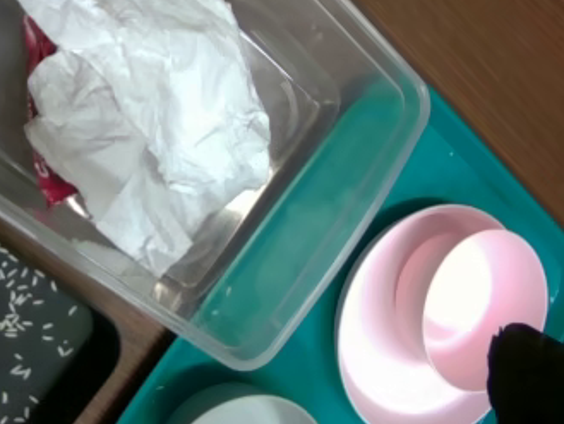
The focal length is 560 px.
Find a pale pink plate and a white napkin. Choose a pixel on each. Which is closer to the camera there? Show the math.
Pale pink plate: pixel (414, 409), depth ≈ 44.3 cm
White napkin: pixel (150, 127), depth ≈ 30.6 cm
Compare the depths: 30.6 < 44.3
Closer: white napkin
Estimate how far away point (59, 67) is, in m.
0.282
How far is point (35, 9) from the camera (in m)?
0.278
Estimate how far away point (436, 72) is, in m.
0.443
